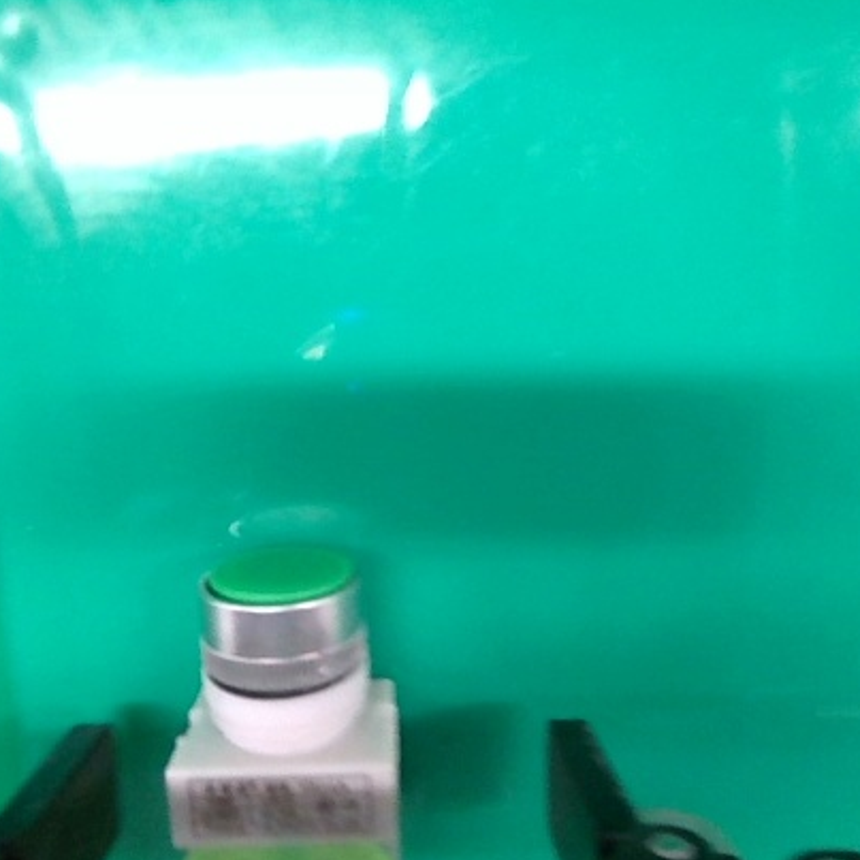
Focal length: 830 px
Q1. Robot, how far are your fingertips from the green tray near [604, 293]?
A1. 107 millimeters.

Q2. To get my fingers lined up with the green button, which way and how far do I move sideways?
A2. Left by 4 millimeters.

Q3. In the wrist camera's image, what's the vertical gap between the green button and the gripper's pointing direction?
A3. Up by 47 millimeters.

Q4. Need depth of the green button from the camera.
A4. 139 millimeters.

